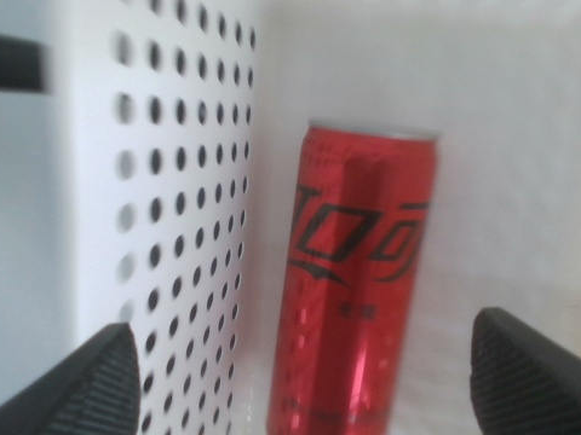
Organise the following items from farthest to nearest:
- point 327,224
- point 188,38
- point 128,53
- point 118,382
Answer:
point 327,224, point 188,38, point 128,53, point 118,382

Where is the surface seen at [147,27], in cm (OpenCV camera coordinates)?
(-3.7, -4.9, 14.2)

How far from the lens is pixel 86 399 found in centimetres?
9.3

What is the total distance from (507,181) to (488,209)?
14 millimetres

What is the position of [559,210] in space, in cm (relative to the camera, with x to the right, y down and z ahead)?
(10.9, -0.3, 22.3)

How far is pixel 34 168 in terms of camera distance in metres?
0.272

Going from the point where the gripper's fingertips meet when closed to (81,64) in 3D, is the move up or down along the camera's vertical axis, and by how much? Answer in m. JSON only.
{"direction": "up", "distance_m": 0.064}

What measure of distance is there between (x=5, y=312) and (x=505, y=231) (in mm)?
252

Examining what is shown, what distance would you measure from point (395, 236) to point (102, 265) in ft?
0.340

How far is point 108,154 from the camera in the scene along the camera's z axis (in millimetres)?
134

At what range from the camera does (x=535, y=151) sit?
220 millimetres

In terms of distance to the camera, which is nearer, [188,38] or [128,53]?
[128,53]

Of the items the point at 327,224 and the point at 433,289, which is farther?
the point at 433,289

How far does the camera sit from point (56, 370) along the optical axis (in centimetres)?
9.6

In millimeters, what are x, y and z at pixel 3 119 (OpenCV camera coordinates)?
(-140, -48, 270)

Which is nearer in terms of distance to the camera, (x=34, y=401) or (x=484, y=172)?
(x=34, y=401)

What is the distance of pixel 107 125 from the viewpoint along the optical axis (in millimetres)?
131

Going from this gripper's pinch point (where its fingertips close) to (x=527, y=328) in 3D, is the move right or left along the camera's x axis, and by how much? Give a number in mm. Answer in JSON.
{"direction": "right", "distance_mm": 41}

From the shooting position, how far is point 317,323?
20.7cm

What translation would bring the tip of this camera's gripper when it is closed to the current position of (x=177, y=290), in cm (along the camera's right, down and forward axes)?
(-4.3, -0.6, 6.6)

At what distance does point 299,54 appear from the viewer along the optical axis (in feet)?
0.780

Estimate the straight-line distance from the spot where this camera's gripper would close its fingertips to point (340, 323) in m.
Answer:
0.087

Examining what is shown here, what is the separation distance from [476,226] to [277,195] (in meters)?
0.089

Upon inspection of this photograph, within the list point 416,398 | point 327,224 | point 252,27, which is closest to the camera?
point 327,224

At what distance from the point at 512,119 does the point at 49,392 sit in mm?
194

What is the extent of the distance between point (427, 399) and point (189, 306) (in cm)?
12.2

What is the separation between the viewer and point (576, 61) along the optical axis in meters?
0.212
